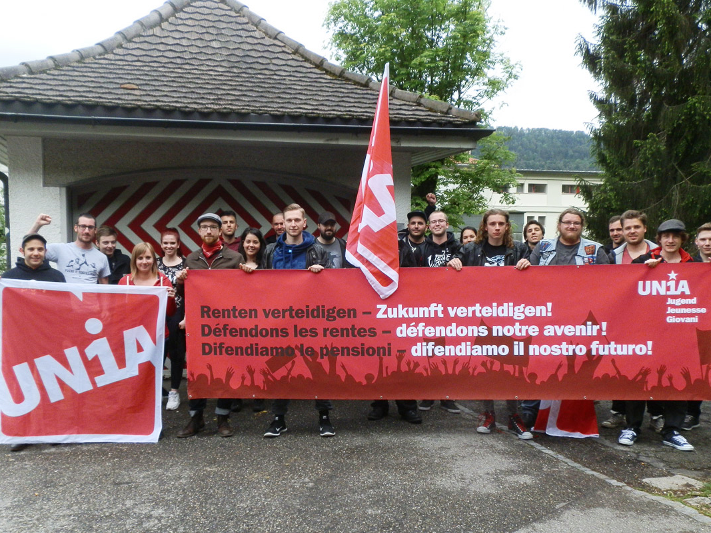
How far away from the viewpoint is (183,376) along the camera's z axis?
714 cm

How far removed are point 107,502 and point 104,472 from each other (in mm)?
553

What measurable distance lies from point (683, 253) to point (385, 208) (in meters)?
2.66

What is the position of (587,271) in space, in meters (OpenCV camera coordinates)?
(1.95, 0.04, 4.70)

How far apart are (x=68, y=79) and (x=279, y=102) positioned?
96.5 inches

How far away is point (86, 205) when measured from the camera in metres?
7.09

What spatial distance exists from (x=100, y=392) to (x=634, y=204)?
15488mm

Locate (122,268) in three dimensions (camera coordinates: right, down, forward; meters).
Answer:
(-2.45, 0.02, 5.95)

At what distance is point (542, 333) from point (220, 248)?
3069 mm

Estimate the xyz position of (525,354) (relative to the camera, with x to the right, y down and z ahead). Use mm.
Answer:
(1429, 737, 4708)

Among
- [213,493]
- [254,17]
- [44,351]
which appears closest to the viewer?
[213,493]

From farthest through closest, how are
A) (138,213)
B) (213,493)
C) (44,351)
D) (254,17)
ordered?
(254,17)
(138,213)
(44,351)
(213,493)

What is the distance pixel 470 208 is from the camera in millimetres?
25667

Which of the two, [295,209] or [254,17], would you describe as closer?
[295,209]

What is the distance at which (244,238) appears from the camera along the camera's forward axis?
5652 millimetres

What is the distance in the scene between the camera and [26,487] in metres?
3.82

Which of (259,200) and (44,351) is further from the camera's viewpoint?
(259,200)

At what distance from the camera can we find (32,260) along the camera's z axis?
4825mm

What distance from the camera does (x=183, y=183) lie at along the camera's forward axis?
751cm

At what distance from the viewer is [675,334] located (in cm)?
461

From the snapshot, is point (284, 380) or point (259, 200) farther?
point (259, 200)

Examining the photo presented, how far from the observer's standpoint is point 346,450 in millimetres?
4466

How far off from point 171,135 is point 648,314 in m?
5.05
